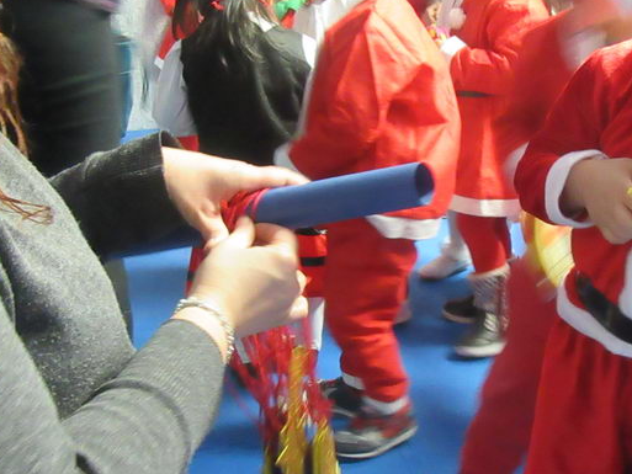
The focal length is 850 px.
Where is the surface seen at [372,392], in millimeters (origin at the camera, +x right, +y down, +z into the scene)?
(121, 328, 1777)

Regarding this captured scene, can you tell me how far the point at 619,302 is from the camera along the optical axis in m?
0.93

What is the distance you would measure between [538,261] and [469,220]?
1.03 meters

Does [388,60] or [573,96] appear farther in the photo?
[388,60]

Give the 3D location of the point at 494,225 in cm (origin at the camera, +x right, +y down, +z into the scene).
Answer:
(49, -3, 227)

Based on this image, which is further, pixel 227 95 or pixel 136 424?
pixel 227 95

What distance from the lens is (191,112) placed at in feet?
6.52

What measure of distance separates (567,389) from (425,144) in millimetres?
850

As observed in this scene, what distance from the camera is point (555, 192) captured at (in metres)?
0.97

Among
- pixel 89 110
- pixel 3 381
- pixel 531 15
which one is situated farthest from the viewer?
pixel 531 15

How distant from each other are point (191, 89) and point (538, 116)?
35.2 inches

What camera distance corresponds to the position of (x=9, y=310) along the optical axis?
0.57 metres

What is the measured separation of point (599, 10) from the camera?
3.96 ft

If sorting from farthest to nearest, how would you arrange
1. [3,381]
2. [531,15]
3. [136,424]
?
[531,15], [136,424], [3,381]

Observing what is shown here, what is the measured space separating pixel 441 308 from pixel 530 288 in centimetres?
112

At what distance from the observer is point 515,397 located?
1.33 meters

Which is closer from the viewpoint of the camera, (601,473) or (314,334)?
(601,473)

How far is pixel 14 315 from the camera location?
1.94ft

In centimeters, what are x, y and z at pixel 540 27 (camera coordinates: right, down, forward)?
(35, -33, 131)

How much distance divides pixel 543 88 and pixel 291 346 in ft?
2.11

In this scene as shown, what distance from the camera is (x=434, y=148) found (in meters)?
1.77

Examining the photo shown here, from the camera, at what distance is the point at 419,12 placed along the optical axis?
10.7 ft

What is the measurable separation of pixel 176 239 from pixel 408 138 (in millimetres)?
904
